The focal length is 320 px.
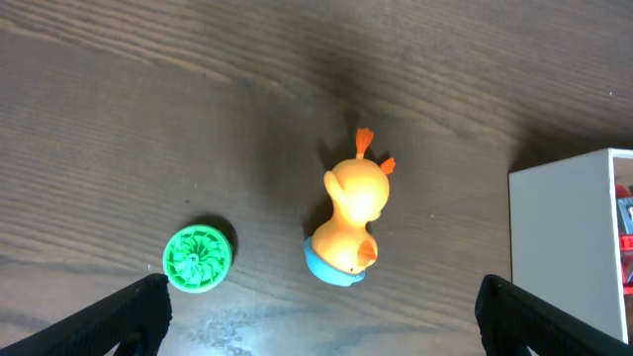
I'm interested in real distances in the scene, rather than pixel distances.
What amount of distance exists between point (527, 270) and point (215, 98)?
0.321 meters

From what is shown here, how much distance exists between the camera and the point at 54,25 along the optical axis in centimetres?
29.2

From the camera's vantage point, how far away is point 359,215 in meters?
0.249

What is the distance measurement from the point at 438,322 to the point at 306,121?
0.219 metres

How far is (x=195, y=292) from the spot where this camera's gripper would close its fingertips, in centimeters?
18.5

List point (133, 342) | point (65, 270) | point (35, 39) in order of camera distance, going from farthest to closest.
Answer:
point (35, 39), point (65, 270), point (133, 342)

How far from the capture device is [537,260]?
0.269 metres

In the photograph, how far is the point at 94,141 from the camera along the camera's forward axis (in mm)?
278

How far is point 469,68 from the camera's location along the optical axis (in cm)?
33.1

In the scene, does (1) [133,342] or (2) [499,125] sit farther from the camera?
(2) [499,125]

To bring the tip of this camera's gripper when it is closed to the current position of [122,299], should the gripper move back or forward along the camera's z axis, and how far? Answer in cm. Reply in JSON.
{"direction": "back", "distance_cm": 2.0}

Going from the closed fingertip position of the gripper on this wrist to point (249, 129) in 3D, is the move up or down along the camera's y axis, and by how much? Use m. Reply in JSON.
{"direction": "up", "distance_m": 0.080}

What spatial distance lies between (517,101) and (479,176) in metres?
0.095

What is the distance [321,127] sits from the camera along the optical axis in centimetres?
30.4

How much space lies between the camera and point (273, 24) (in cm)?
31.5

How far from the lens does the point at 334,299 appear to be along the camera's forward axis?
0.916 ft

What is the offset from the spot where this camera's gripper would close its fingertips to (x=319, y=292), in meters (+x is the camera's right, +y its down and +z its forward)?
(0.002, 0.065, 0.184)

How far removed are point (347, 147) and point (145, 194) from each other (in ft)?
0.602

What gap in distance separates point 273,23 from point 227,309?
26.9cm

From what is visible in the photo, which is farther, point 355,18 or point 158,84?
point 355,18

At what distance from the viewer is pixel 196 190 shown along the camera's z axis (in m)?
0.281

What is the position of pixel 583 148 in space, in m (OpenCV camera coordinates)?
(0.275, -0.031, 0.331)

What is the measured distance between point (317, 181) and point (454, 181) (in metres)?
0.133

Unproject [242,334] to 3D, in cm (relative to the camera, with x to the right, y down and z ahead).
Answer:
(-6.4, 13.0, 26.6)

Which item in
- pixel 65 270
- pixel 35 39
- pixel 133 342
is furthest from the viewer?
pixel 35 39

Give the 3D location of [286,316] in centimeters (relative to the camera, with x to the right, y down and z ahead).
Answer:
(-2.8, 11.7, 27.3)
